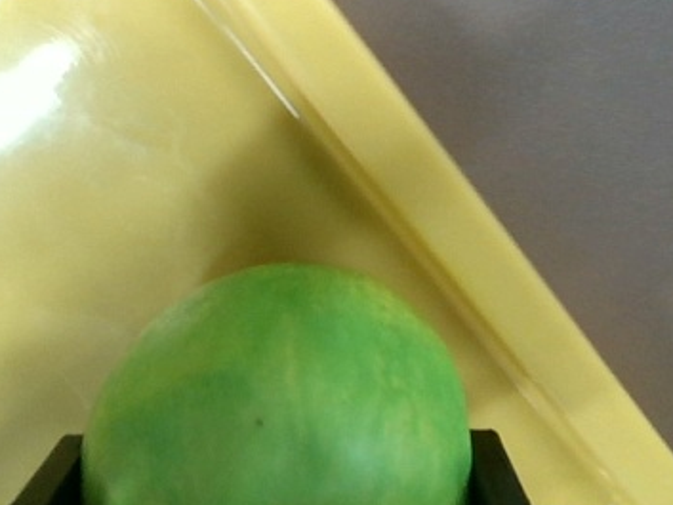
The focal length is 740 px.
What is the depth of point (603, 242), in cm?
18.2
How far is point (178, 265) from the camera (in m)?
0.18
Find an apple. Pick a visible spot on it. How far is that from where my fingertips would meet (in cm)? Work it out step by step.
Where the fingertips would meet: pixel (280, 456), depth ≈ 16.4 cm
Apple: pixel (279, 452), depth ≈ 12.0 cm
Ahead = object depth - fingertip depth = 12.0 - 16.4 = -4.4 cm
Right of the fingertips ≈ 0.3 cm
Down from the fingertips ≈ -1.7 cm
Total distance = √(ahead² + right² + down²) = √((-4.4)² + 0.3² + (-1.7)²) = 4.7 cm
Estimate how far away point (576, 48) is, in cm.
16.4
